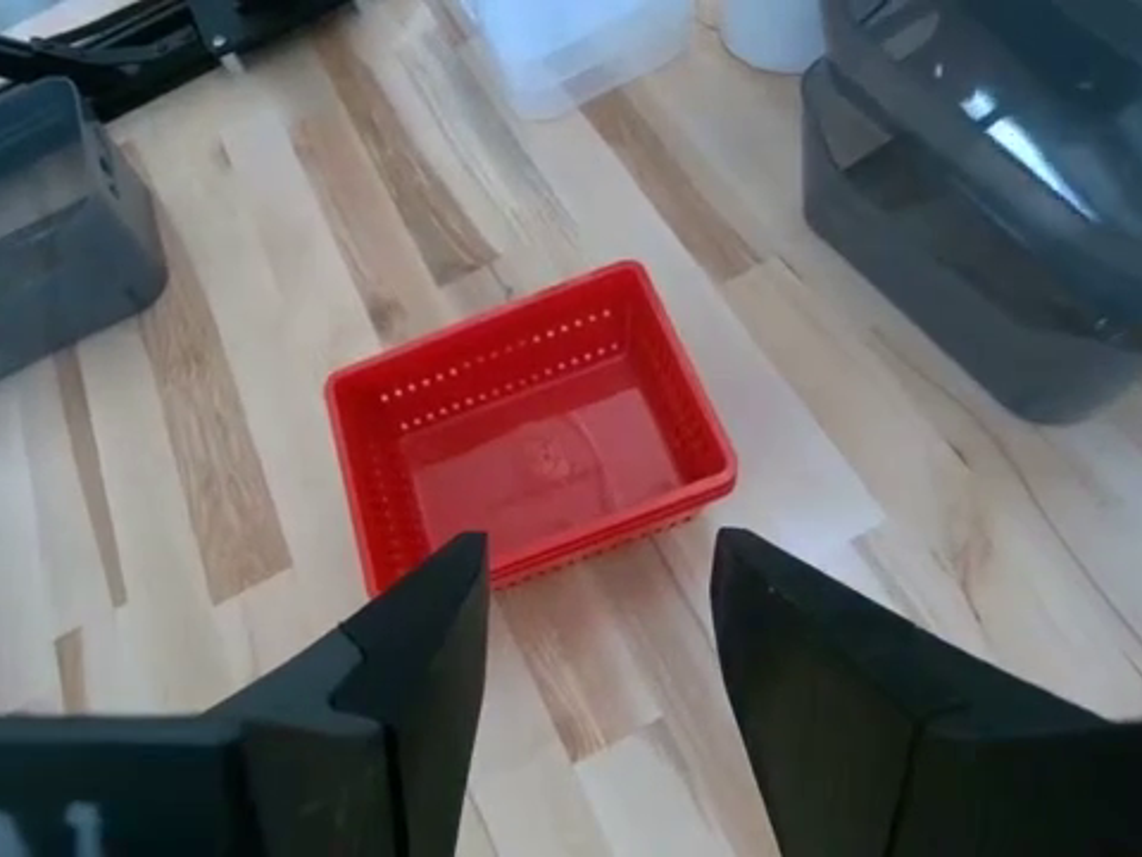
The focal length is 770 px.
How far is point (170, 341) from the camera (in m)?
0.48
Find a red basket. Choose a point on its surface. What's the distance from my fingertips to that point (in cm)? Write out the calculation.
Where the fingertips would meet: pixel (600, 564), depth: about 10.9 cm
Red basket: pixel (526, 427), depth: about 39.5 cm
Ahead = object depth - fingertip depth = 39.5 - 10.9 = 28.6 cm
Right of the fingertips: about -1.0 cm
Down from the fingertips: about -2.1 cm
Distance = sqrt(ahead^2 + right^2 + down^2) = sqrt(28.6^2 + (-1.0)^2 + (-2.1)^2) = 28.7 cm
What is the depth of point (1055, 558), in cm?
33.2
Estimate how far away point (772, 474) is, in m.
0.37
